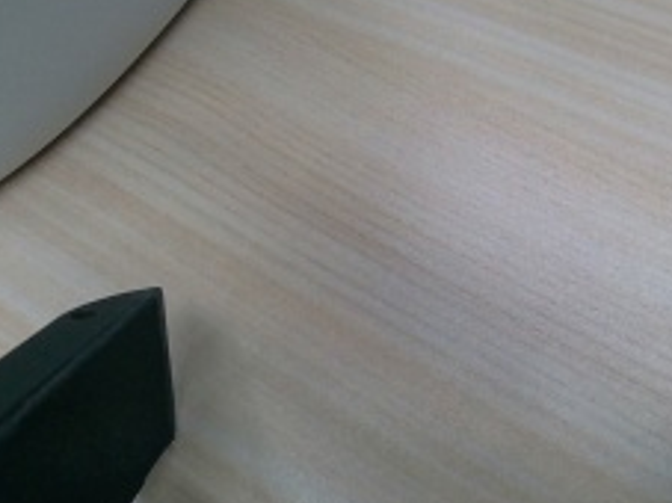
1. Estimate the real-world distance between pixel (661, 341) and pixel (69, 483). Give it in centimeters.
~8.8 centimeters.
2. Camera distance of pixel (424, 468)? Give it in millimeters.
~97 millimeters.
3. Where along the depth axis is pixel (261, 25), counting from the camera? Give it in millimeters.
~144 millimeters.
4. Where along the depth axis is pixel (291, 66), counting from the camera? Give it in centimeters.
~13.8 centimeters.
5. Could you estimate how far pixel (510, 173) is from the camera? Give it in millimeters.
~119 millimeters.
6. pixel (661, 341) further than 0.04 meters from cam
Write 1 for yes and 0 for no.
1
